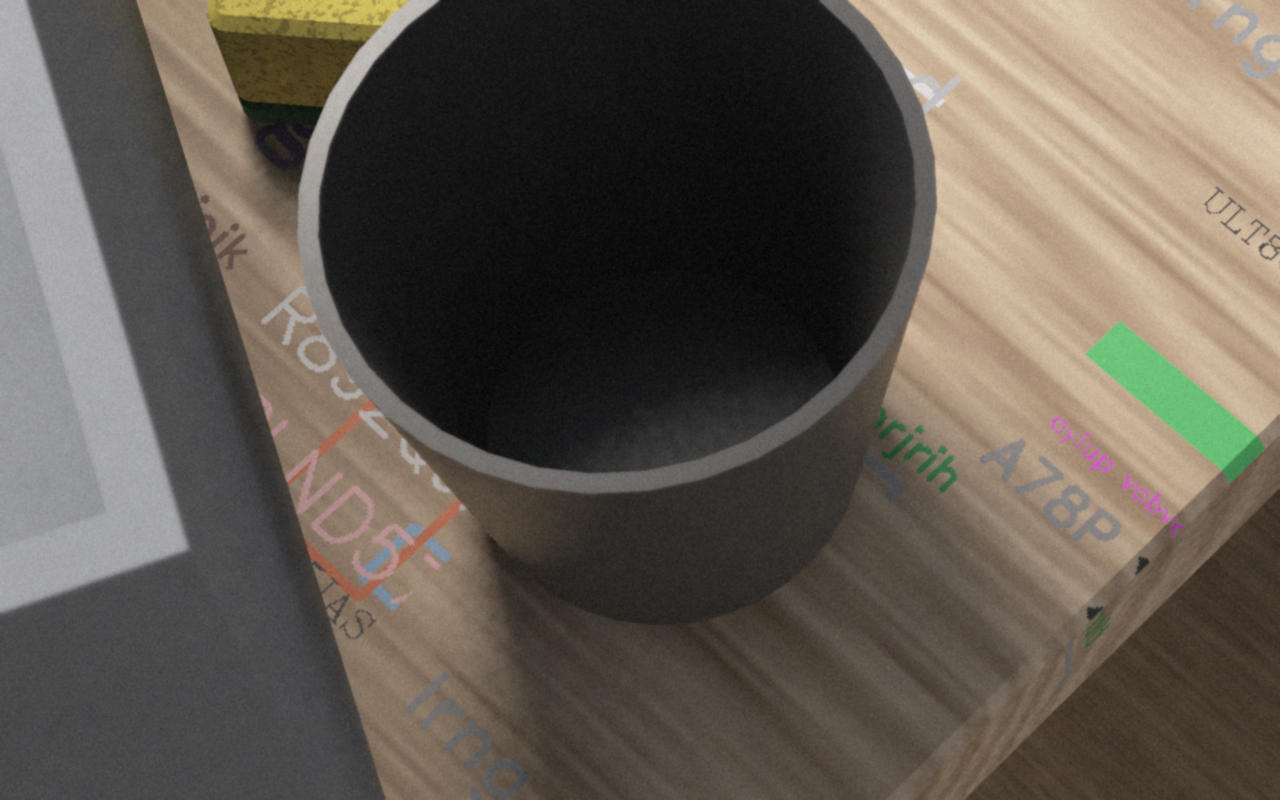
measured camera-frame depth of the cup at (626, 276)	24.5 in
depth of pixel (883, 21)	25.3 in
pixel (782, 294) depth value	24.2 in
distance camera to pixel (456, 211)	23.1 in
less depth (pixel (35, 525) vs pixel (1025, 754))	Pixel (35, 525)
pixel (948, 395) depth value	24.2 in
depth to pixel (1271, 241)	24.4 in
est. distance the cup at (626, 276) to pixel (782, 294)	1.1 in
